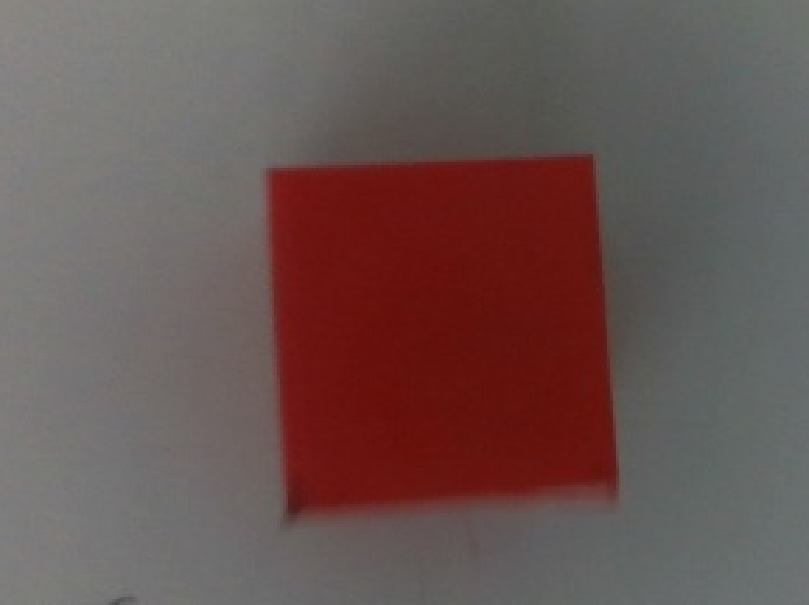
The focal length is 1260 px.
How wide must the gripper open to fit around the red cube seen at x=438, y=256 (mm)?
51
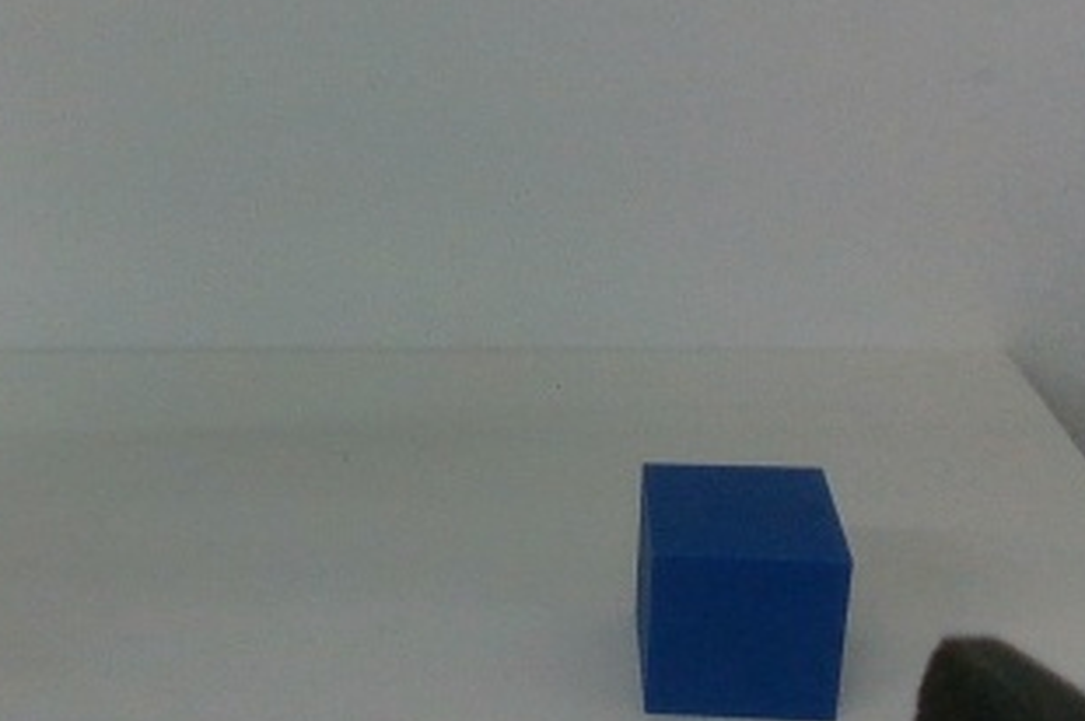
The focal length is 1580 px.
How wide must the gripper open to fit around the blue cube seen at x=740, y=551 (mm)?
53
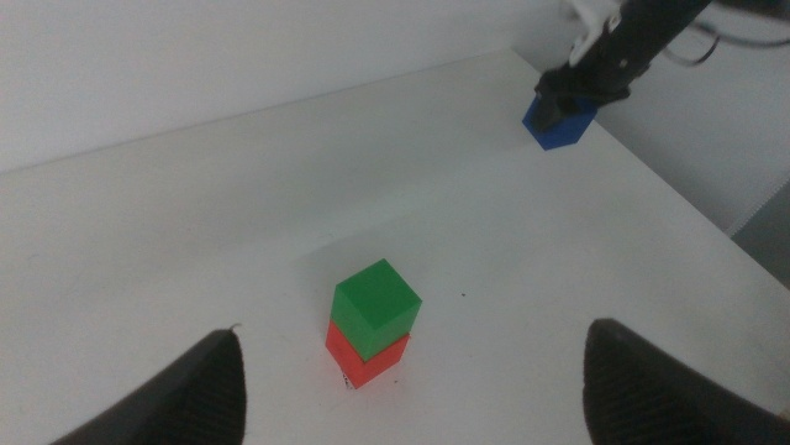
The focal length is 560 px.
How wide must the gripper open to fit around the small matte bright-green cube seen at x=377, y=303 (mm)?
67
